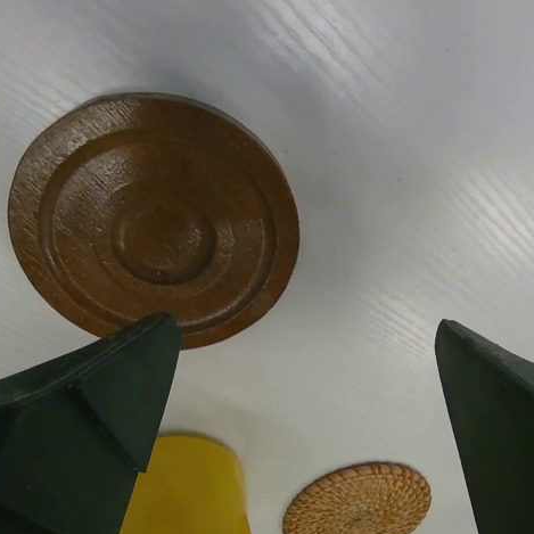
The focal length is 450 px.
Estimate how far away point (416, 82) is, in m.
0.173
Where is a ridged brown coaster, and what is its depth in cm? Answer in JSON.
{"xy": [372, 503], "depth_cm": 30.6}
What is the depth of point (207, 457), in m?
0.239
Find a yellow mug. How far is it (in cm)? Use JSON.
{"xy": [187, 501], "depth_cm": 21.1}
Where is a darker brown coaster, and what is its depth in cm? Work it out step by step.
Location: (149, 205)
Edge pixels: (9, 197), (299, 239)
Span in the image = √((299 - 9)² + (239 - 197)²) = 293 px
Physical span ≈ 10.9 cm
Distance = focal length · physical span / span in the image = 450 · 10.9 / 293 = 16.7 cm
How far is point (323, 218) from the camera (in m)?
0.196
